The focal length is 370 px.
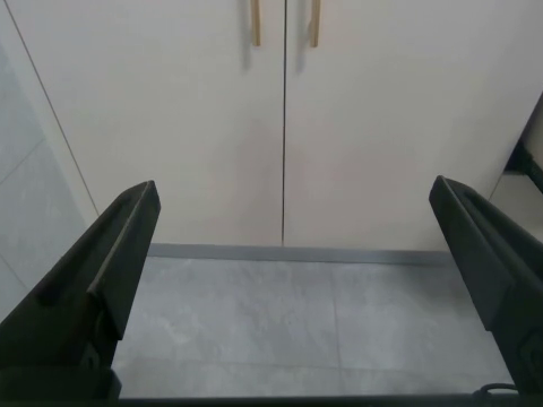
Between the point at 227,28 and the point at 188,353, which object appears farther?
the point at 188,353

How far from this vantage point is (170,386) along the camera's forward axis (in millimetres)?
751

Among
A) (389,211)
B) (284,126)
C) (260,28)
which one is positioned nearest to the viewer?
(260,28)

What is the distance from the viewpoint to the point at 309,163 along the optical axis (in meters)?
0.699

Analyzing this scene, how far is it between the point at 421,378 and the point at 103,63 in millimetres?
841

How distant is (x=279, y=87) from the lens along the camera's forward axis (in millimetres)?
594

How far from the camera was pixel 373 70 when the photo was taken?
57.0 centimetres

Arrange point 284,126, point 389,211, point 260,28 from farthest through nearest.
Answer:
point 389,211 > point 284,126 > point 260,28

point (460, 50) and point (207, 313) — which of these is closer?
point (460, 50)

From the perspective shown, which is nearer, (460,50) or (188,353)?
(460,50)

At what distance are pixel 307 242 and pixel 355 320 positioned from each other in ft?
0.707

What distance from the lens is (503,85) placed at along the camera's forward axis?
57.9 centimetres

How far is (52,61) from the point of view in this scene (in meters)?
0.570

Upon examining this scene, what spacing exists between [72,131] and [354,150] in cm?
51.4

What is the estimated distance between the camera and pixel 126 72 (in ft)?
1.911

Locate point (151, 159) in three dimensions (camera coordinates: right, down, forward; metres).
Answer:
(-0.230, -0.084, 0.700)

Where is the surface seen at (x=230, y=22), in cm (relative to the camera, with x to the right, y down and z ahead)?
(-5.9, -26.1, 52.6)

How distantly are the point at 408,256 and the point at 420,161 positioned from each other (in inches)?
14.27

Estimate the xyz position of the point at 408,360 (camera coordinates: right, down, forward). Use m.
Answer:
(0.297, 0.338, 0.784)

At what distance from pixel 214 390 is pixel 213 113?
1.795ft

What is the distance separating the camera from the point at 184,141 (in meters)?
0.670

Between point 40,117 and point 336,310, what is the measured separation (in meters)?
0.735

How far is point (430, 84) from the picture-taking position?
0.581 metres
